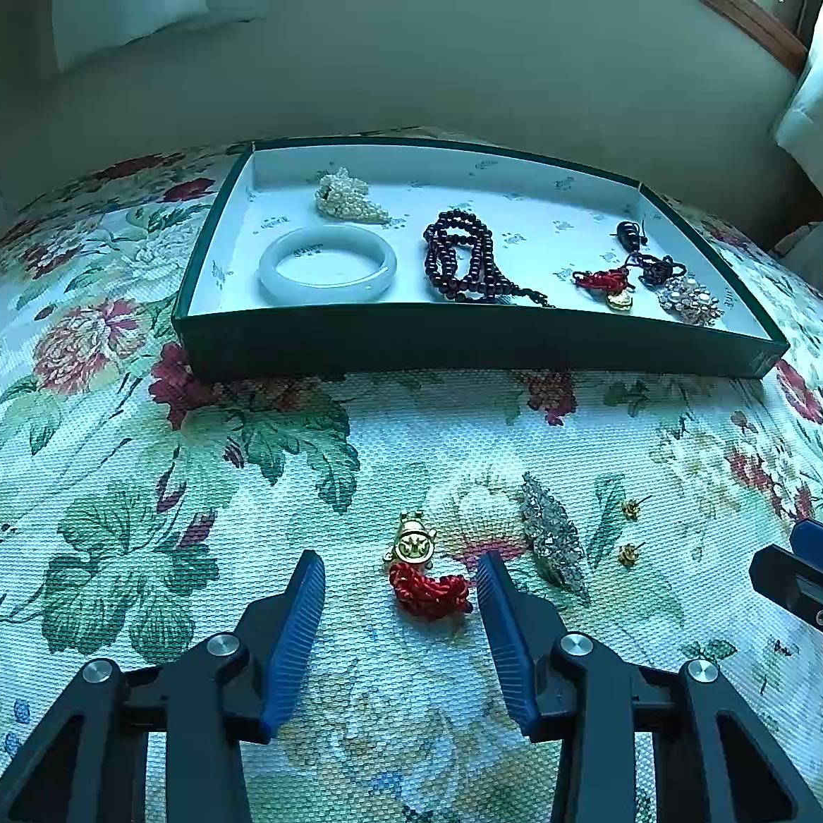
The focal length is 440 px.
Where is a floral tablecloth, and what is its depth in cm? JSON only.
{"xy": [50, 452], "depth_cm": 13.7}
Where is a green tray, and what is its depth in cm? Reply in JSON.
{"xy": [473, 346], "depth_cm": 16.7}
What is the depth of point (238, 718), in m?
0.06
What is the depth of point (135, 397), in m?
0.16
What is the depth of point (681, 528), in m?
0.15
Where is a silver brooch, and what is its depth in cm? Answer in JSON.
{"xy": [552, 537], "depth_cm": 13.3}
